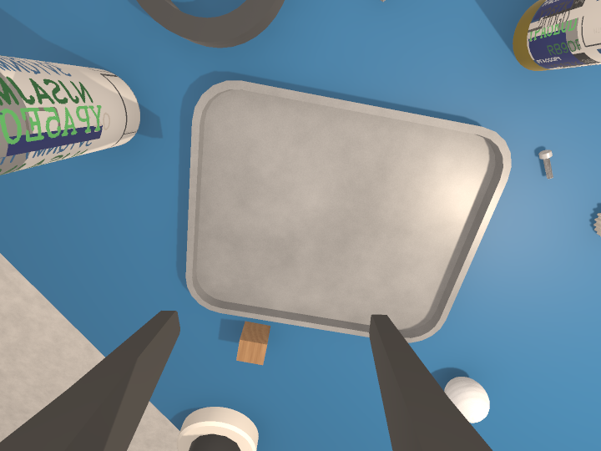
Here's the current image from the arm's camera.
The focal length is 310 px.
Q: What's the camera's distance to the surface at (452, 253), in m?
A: Around 0.265 metres.
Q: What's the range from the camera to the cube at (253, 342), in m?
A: Around 0.280 metres.
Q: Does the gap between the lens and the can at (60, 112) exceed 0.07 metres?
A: Yes.
